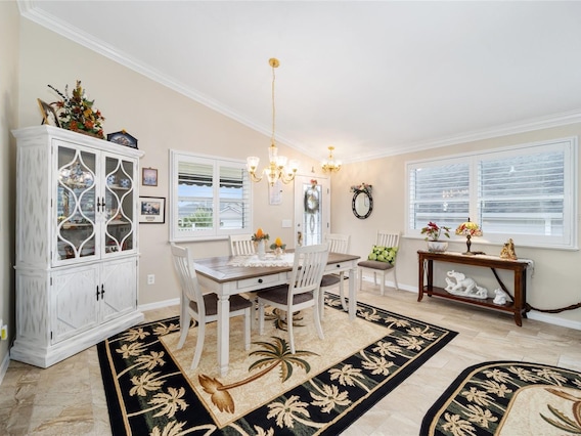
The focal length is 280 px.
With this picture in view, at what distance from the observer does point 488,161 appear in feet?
13.0

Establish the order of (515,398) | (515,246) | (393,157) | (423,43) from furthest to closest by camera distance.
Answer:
(393,157) → (515,246) → (423,43) → (515,398)

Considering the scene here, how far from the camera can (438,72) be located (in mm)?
2875

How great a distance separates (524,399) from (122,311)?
3.71 metres

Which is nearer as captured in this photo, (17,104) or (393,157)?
(17,104)

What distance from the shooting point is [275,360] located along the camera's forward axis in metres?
2.50

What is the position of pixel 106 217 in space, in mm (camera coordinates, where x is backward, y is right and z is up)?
(-2907, -1956, 5)

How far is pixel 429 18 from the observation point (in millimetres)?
2271

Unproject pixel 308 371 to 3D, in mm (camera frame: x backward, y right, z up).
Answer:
(-2336, 149, -1293)

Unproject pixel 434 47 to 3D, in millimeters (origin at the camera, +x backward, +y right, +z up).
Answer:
(-2557, 1316, 1562)

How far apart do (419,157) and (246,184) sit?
294cm

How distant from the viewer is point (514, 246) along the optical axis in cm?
366

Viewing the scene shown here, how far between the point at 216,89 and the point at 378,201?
3357 millimetres

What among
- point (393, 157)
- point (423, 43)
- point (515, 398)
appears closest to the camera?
point (515, 398)

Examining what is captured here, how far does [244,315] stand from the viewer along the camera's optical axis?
2.60 metres

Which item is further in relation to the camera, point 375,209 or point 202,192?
point 375,209

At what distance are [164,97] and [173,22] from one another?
1.22m

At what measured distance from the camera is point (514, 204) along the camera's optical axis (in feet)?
12.3

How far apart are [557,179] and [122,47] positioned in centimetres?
553

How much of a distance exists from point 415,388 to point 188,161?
148 inches

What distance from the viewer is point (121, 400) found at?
193 centimetres

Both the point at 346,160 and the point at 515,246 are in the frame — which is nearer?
the point at 515,246

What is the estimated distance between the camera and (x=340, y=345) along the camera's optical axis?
9.16 feet
